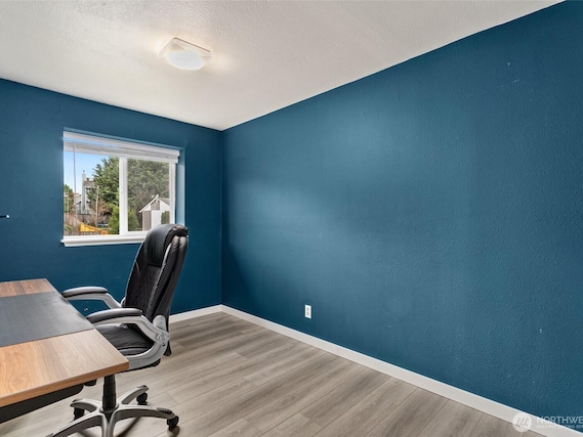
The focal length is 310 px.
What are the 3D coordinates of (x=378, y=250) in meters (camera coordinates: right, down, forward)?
(0.69, 0.25, 2.51)

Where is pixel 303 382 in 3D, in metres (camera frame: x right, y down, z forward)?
(0.09, 1.21, 2.30)

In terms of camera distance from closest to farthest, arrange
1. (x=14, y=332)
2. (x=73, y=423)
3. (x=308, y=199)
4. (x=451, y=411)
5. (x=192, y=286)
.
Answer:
1. (x=14, y=332)
2. (x=73, y=423)
3. (x=451, y=411)
4. (x=308, y=199)
5. (x=192, y=286)

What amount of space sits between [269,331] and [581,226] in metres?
2.65

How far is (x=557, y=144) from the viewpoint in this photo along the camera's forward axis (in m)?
1.76

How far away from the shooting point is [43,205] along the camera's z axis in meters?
2.66

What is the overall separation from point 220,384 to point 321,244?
55.9 inches

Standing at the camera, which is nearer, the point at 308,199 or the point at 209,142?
the point at 308,199

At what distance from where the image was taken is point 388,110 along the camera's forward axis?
2.44 m

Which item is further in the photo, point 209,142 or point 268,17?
point 209,142

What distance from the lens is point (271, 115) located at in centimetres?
339

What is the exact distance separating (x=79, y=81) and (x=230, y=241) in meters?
2.21

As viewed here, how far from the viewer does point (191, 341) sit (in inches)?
117

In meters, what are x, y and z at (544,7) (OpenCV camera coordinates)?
(1.40, -1.17, 1.78)

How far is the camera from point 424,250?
7.41ft

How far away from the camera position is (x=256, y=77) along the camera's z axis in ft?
8.30

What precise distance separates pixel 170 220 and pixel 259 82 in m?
1.99

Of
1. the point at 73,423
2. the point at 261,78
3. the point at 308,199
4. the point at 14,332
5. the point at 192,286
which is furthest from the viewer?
the point at 192,286

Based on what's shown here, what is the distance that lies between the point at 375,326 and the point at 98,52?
287 cm

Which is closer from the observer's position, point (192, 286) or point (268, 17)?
point (268, 17)

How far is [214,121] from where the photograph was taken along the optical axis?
3634mm

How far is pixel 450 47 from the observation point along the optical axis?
213cm

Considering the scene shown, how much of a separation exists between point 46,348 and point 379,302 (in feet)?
7.00
